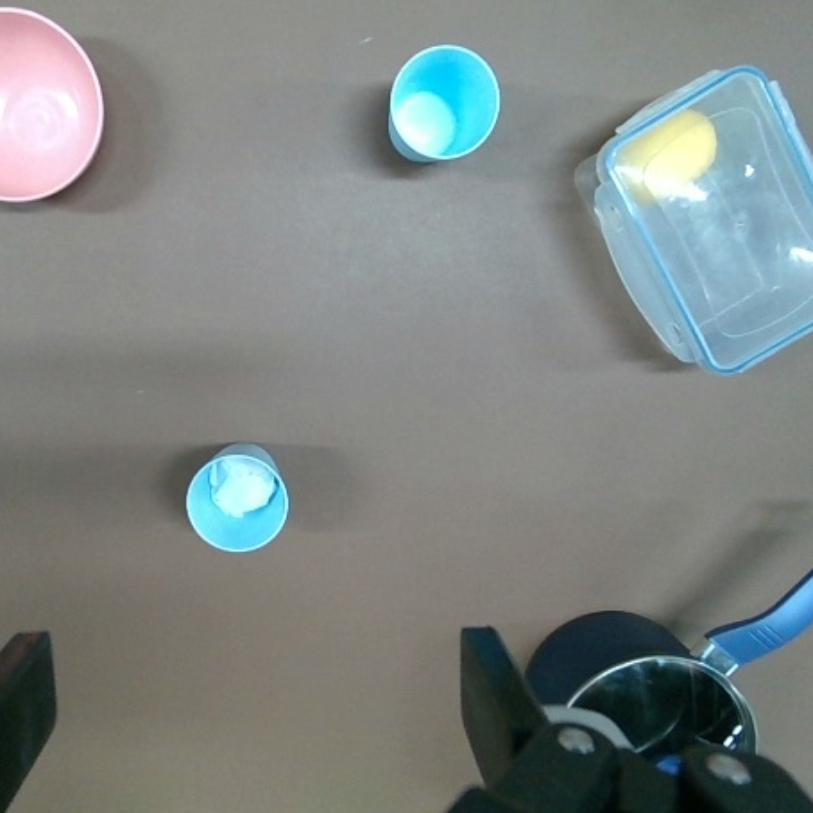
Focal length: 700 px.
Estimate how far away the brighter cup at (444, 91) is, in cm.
52.7
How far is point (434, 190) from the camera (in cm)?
56.6
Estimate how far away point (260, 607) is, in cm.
62.4
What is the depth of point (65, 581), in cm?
61.6
